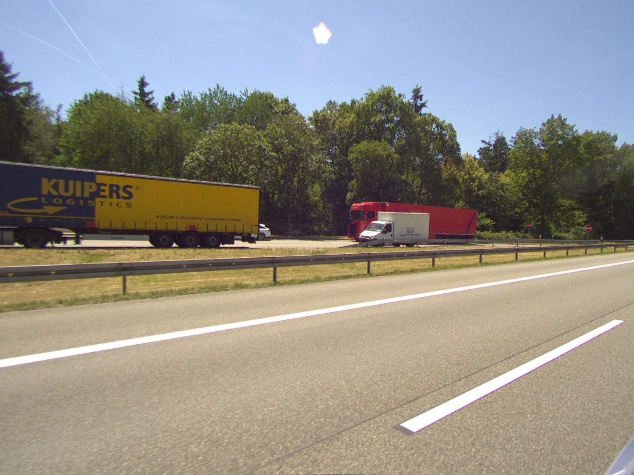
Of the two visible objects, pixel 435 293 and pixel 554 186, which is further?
pixel 554 186

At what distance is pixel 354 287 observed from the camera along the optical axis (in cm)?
1022

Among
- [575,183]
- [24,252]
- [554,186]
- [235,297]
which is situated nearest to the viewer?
[235,297]

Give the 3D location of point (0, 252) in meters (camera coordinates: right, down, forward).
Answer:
(-12.83, 0.60, 16.64)

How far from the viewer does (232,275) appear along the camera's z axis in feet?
52.3

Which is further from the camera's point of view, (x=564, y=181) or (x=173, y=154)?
(x=564, y=181)

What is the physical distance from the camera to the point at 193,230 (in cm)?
2379

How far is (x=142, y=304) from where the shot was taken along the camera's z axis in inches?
312

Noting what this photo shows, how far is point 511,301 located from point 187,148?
4187 centimetres

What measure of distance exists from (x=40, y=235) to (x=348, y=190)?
38648 mm

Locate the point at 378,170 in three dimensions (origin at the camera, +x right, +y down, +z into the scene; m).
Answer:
(7.25, -7.59, 45.93)

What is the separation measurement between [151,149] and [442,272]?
3522 cm

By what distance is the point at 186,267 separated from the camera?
32.6ft

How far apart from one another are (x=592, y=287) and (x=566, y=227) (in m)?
74.3

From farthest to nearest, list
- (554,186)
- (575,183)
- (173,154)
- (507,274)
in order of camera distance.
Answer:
(554,186), (575,183), (173,154), (507,274)

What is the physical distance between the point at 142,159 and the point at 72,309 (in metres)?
36.6

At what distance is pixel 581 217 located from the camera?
7214cm

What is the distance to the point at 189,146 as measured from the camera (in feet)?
153

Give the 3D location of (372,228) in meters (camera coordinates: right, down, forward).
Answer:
(4.50, -0.70, 31.65)

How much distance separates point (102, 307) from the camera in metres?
7.67

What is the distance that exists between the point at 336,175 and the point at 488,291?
45.9 metres

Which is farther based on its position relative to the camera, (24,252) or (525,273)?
(24,252)

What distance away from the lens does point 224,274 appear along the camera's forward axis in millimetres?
16055
